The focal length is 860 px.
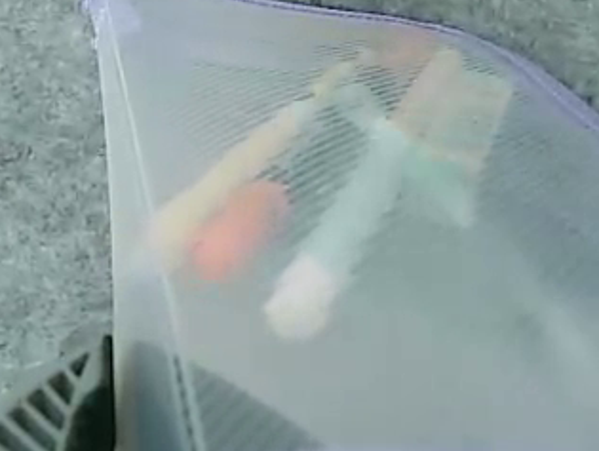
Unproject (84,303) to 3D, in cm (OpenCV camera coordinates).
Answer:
(-6.4, 2.4, 25.3)

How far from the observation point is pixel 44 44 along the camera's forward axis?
0.257 metres

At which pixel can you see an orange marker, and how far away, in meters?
[238, 231], 0.190 meters

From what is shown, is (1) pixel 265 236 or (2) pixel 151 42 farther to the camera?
(2) pixel 151 42

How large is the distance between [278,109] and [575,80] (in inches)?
4.35

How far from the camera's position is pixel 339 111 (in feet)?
0.767

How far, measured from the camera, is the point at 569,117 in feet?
0.875

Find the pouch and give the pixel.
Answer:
(436, 318)

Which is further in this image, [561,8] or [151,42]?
[561,8]

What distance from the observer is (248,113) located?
8.77 inches

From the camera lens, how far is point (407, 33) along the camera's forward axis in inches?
10.52

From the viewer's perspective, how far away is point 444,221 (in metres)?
0.216

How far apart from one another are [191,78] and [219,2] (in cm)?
4.2

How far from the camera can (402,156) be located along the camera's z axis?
22.8cm

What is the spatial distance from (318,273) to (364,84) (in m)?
0.075

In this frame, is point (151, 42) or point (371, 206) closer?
point (371, 206)

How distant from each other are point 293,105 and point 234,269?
66 millimetres

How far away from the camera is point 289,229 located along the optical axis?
0.643ft

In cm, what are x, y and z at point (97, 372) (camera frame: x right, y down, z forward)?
(-3.1, 2.2, 12.8)
